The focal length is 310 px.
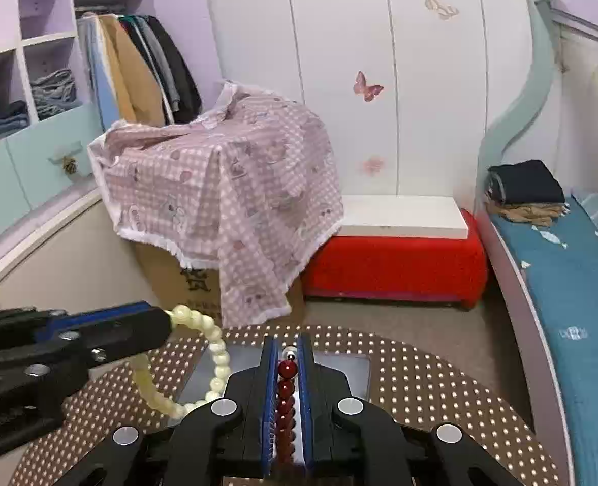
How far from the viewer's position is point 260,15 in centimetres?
110.2

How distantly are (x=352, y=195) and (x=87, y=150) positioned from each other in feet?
3.712

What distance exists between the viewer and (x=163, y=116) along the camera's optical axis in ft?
3.451

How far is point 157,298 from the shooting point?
106.9 cm

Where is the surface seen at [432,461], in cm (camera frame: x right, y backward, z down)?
(3.4, -5.9, 5.3)

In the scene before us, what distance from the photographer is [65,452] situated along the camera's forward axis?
0.212m

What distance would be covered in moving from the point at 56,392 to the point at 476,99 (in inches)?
57.99

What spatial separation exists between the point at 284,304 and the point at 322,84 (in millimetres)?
942

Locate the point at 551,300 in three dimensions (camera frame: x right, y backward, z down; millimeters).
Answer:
(718, -666, 140)

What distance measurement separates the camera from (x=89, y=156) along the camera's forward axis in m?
0.777

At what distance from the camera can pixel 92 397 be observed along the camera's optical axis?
0.281m

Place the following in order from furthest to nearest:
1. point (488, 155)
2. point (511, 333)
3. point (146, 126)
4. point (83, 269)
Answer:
point (488, 155) > point (511, 333) > point (146, 126) > point (83, 269)

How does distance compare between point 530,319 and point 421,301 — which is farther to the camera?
point 421,301

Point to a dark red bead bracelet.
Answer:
(287, 406)

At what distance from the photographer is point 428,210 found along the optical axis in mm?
1244

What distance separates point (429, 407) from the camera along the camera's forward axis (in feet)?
0.793

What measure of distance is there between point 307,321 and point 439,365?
107.3 centimetres
